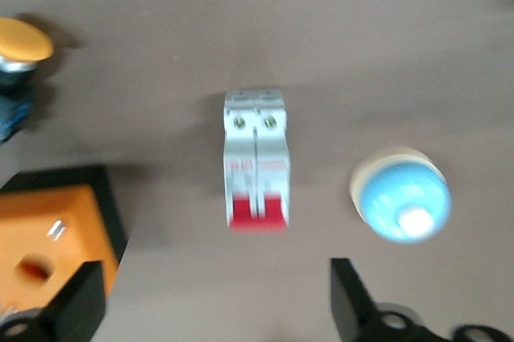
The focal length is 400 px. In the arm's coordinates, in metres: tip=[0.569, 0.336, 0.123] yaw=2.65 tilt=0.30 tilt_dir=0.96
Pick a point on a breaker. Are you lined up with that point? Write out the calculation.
Breaker: pixel (257, 174)
Going straight down, the gripper lands at: (227, 185)
Error right in the image ≈ 0.017 m
Error up in the image ≈ 0.007 m
Image right, in the arm's axes = (cos(yaw), sin(yaw)) = (cos(2.65), sin(2.65)) = (-0.882, 0.472)
Image up, in the arm's axes = (-sin(yaw), cos(yaw)) = (-0.472, -0.882)
Move = error right × image right + error up × image up = 0.017 × (-0.882, 0.472) + 0.007 × (-0.472, -0.882) = (-0.018, 0.002) m
New position = tip + move = (0.569, 0.336) + (-0.018, 0.002) = (0.551, 0.338) m
Length of the move = √((-0.018)² + 0.002²) = 0.018 m
Lined up (within 0.02 m)? 0.018 < 0.02, so yes
